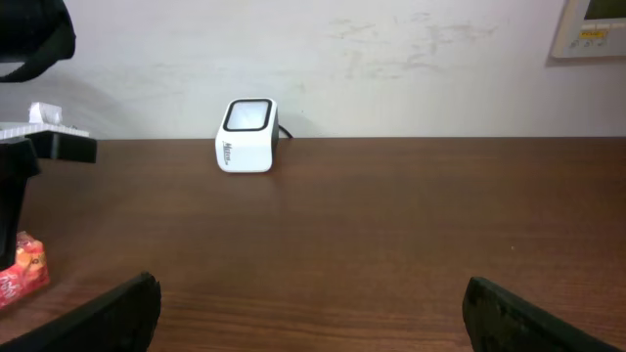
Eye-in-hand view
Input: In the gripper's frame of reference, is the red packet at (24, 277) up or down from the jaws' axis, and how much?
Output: Go 0.129 m down.
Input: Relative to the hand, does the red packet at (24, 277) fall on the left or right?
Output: Left, no doubt.
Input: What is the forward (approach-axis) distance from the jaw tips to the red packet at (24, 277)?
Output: Roughly 0.144 m.
